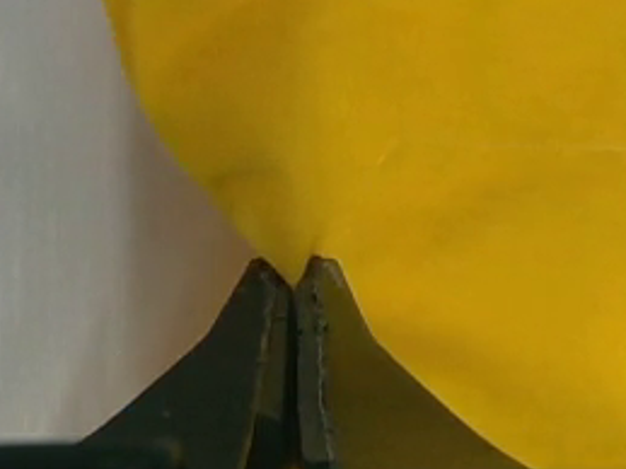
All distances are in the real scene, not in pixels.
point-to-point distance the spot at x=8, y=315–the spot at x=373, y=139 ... 7 centimetres
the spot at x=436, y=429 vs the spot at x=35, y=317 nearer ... the spot at x=436, y=429
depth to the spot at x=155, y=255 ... 18 centimetres
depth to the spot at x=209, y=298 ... 18 centimetres
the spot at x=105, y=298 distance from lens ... 17 centimetres
